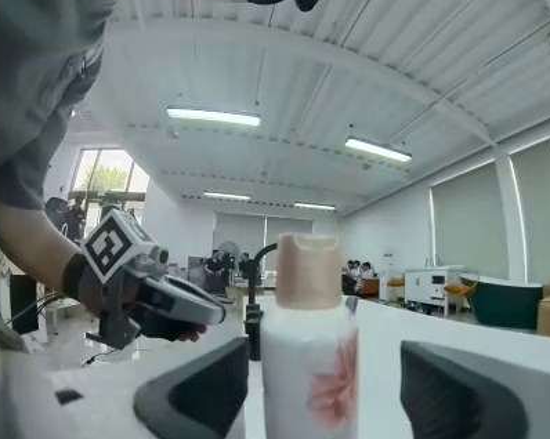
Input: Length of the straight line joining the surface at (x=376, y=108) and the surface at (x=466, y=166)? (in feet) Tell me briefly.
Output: Around 6.6 feet.
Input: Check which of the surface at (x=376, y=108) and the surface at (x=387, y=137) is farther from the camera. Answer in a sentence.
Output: The surface at (x=387, y=137) is the more distant one.
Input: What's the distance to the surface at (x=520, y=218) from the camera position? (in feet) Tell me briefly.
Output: 5.3 feet or so.
